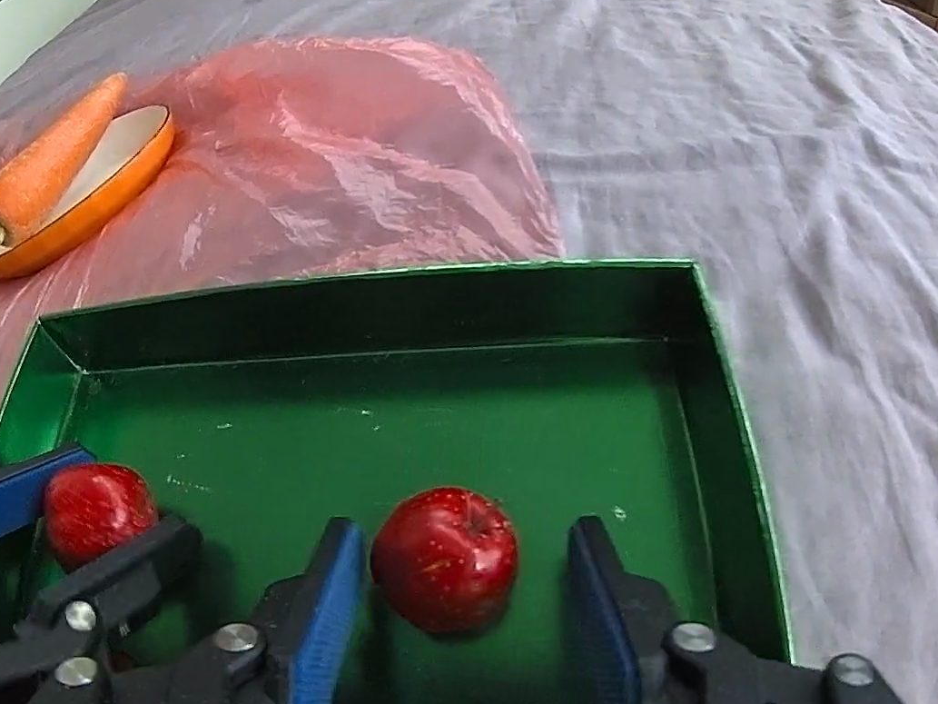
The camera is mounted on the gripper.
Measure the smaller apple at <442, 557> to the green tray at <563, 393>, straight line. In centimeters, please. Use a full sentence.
The distance separating the smaller apple at <442, 557> and the green tray at <563, 393> is roughly 6.6 centimetres.
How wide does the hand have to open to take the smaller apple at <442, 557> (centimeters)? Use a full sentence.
The real-world width of the smaller apple at <442, 557> is close to 3.2 centimetres.
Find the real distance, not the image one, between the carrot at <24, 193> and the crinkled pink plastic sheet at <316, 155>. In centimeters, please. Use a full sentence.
The distance separating the carrot at <24, 193> and the crinkled pink plastic sheet at <316, 155> is roughly 21.7 centimetres.
